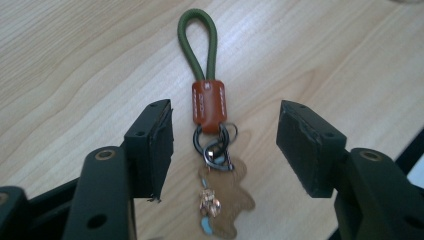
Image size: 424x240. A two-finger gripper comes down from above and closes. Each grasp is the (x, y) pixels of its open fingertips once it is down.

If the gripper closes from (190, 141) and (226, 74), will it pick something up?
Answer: No

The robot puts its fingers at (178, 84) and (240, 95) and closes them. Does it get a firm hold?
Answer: Yes

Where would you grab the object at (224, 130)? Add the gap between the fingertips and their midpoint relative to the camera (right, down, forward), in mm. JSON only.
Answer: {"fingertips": [[163, 120], [254, 120]], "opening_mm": 71, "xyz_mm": [-2, 0, 170]}

